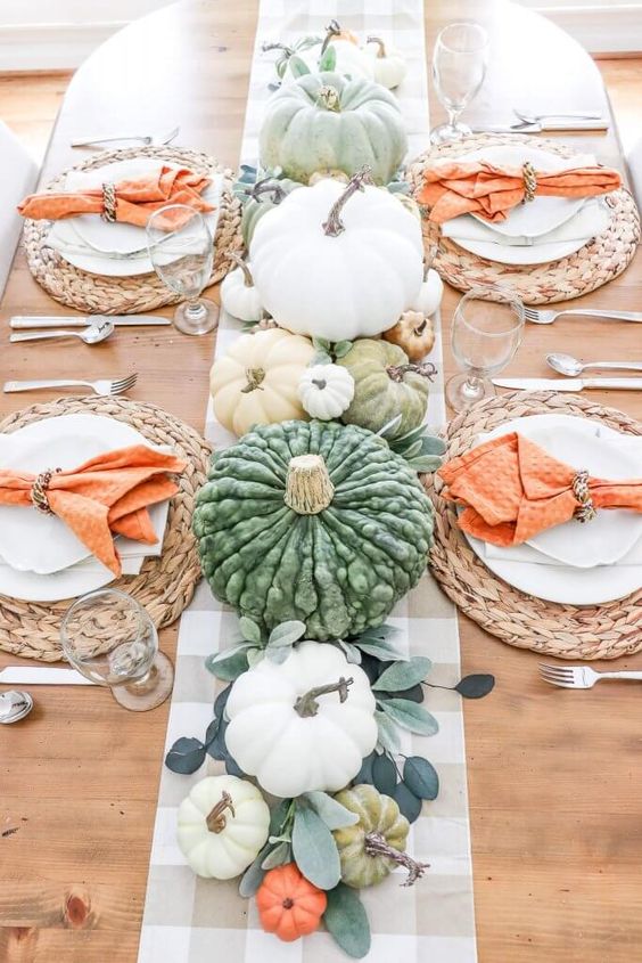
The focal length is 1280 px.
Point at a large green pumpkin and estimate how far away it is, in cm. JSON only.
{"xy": [312, 528], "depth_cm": 155.5}
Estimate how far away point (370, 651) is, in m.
1.603
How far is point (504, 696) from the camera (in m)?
1.610
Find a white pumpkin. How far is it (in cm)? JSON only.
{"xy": [338, 259], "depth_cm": 172.8}
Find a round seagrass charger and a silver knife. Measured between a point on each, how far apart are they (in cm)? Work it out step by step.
Round seagrass charger: at (134, 285), depth ≈ 198.9 cm
Silver knife: at (84, 320), depth ≈ 195.3 cm
Difference across the image ≈ 9.3 cm
Depth difference = 198.9 - 195.3 = 3.6 cm
Distance = sqrt(difference across the image^2 + depth difference^2) = sqrt(9.3^2 + 3.6^2) = 10.0 cm
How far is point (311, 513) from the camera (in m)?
1.554
